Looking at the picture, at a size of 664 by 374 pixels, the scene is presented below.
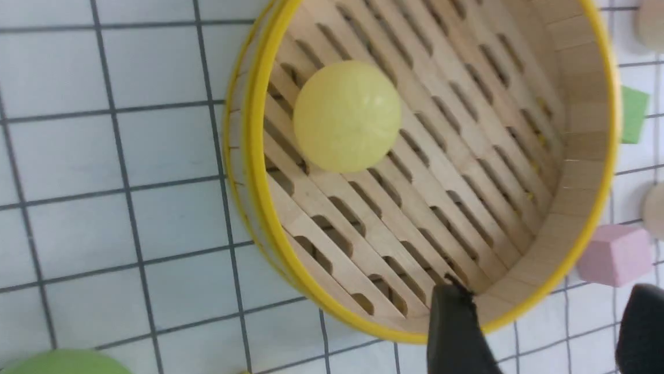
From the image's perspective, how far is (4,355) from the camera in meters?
0.280

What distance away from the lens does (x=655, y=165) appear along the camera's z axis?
445 mm

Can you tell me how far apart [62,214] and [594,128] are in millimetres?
315

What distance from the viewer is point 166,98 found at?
29.8 cm

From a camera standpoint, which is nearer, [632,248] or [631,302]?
[631,302]

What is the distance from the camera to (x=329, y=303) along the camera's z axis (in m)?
0.265

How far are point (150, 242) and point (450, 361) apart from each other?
9.78 inches

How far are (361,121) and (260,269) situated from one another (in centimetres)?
11.8

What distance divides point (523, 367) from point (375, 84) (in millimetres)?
268

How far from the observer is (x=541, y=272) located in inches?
12.58

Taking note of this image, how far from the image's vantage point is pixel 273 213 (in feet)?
0.837

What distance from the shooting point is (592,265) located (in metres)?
0.398

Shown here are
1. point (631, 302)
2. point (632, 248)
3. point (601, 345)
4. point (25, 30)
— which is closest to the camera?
point (631, 302)

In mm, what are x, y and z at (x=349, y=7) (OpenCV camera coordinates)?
(10, -101, 295)

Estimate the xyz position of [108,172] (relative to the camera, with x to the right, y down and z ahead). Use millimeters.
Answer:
(-123, -8, 291)

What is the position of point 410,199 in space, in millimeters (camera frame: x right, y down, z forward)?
(48, 8, 320)

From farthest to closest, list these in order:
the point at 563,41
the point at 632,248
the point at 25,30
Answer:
the point at 632,248 → the point at 563,41 → the point at 25,30

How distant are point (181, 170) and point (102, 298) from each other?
8.3cm

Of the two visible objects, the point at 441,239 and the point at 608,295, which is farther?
the point at 608,295

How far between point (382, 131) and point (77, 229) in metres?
0.174

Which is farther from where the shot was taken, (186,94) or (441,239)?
(441,239)

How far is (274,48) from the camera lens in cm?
24.8

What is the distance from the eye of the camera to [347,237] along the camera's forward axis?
300mm
